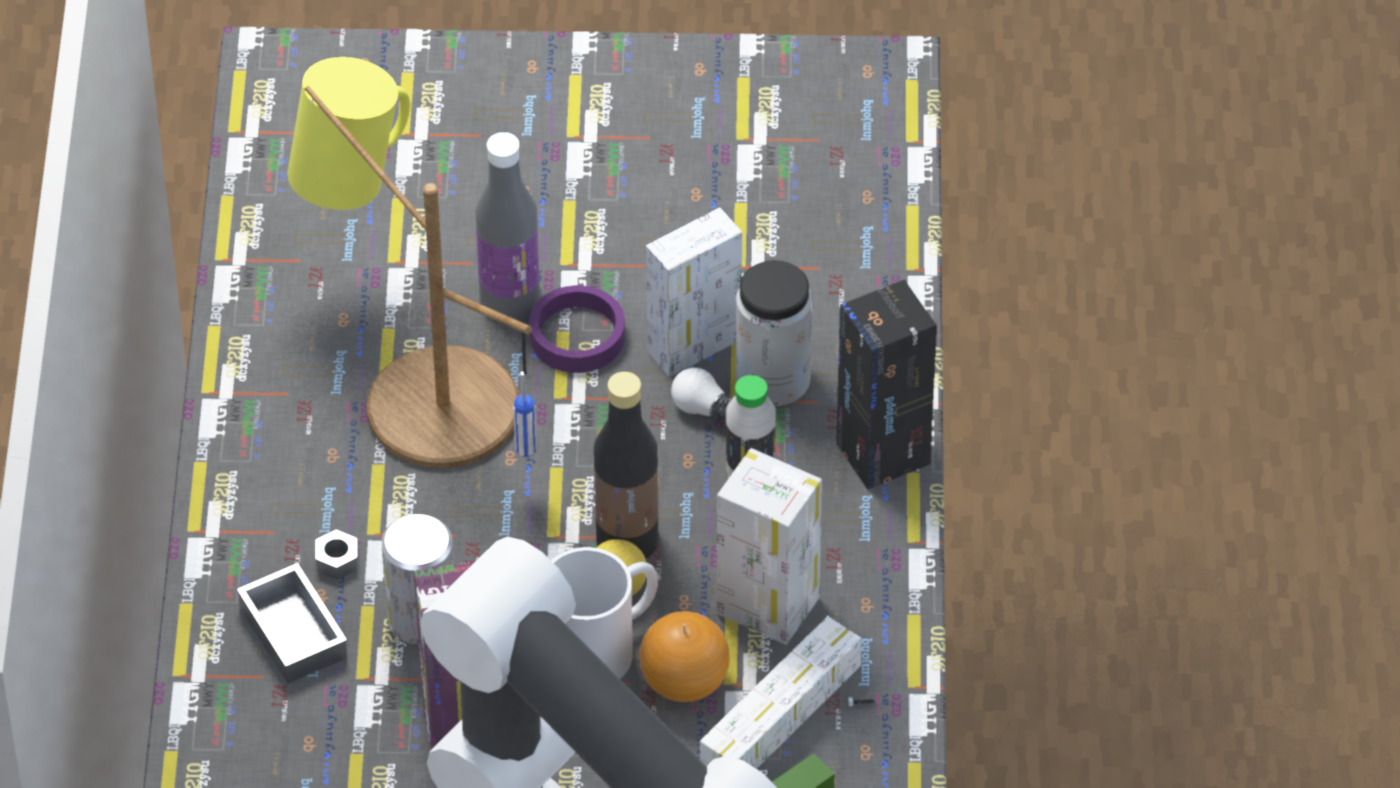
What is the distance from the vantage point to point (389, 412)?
5.380 meters

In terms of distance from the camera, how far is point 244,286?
5.502m

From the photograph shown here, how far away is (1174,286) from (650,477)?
1.668 meters

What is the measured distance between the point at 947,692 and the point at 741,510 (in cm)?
128.7

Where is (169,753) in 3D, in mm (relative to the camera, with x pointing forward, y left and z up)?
(5138, 491, -333)

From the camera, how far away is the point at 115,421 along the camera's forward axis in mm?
5524

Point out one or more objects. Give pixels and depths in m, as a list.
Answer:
- mug (327,149): 5.273 m

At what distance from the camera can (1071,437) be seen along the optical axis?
657.9 cm

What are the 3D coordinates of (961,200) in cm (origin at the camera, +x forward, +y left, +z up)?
(681.9, -32.1, 23.8)

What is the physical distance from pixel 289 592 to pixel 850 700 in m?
0.545

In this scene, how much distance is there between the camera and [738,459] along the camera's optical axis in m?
5.312

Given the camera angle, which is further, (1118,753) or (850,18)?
(850,18)

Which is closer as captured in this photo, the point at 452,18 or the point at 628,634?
the point at 628,634

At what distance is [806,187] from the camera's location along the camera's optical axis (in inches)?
219.83

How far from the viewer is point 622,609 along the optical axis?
511.6 cm

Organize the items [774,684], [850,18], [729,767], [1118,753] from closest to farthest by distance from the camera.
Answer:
[729,767]
[774,684]
[1118,753]
[850,18]

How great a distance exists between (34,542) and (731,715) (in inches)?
26.16

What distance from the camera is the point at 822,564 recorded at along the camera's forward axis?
5.277 meters
